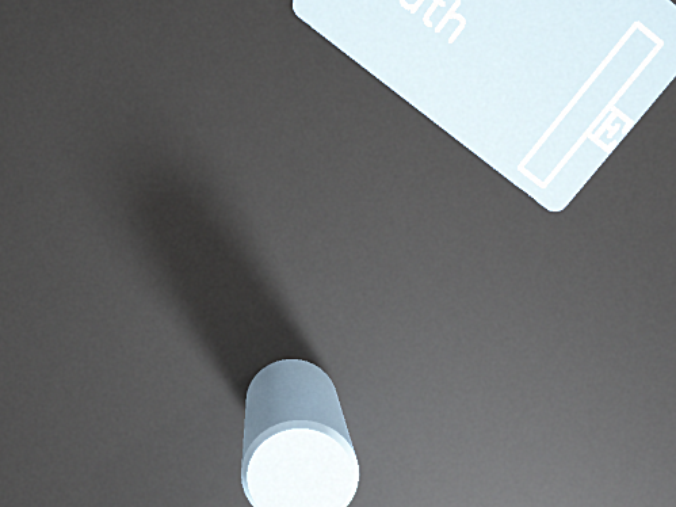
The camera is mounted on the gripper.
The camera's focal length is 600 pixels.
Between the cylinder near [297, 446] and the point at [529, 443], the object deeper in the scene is the point at [529, 443].
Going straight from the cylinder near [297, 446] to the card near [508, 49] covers 107 mm.
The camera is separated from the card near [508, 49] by 157 mm.
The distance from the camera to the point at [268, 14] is 149 mm.
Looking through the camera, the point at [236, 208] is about 155 mm away.
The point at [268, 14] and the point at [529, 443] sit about 134 mm from each other.
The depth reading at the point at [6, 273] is 150 mm.
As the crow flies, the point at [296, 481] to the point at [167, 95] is 97 mm.
